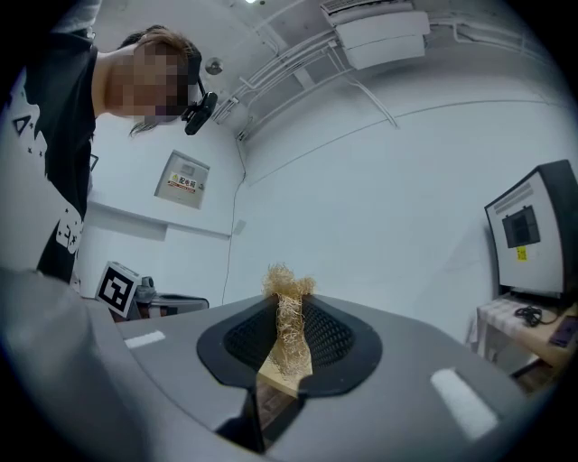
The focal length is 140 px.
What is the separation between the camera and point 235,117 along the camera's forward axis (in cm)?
154.1

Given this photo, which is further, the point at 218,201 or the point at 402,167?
the point at 218,201

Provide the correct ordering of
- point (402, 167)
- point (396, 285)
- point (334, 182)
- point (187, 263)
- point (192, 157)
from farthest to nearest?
point (192, 157) > point (187, 263) > point (334, 182) > point (402, 167) > point (396, 285)

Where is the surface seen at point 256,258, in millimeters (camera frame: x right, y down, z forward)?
(-327, 289, 1303)

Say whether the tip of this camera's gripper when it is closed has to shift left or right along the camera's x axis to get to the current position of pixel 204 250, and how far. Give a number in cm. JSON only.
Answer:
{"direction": "left", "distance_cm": 88.3}

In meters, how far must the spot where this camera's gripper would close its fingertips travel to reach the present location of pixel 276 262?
1.07

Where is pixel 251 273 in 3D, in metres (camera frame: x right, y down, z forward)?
(-0.389, 0.450, 1.308)

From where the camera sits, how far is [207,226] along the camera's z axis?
1.30 meters

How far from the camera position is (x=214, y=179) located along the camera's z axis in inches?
57.36

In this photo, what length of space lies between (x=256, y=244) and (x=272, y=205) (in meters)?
0.42

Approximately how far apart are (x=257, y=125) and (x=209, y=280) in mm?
2126

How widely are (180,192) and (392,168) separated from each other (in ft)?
5.99

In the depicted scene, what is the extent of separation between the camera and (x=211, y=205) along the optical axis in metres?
1.39

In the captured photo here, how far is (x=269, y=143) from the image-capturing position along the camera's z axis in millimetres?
1610

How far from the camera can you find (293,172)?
1.25m

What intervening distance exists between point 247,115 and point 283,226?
1707 mm

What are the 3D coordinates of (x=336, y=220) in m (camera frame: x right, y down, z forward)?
(0.319, -0.059, 0.916)

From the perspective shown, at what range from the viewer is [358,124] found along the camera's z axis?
92.3 centimetres

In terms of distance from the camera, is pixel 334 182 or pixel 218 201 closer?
pixel 334 182

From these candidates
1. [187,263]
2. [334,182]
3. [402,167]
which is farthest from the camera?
[187,263]

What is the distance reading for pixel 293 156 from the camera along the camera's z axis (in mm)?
1293

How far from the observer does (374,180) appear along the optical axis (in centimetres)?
79.8

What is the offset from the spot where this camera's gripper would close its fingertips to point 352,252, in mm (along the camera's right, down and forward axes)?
(400, 92, 703)

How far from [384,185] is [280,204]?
866 mm

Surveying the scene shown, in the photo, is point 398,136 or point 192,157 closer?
point 398,136

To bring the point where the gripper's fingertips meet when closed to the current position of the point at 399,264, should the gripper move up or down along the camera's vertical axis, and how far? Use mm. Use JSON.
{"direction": "down", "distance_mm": 147}

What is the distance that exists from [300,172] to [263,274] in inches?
39.39
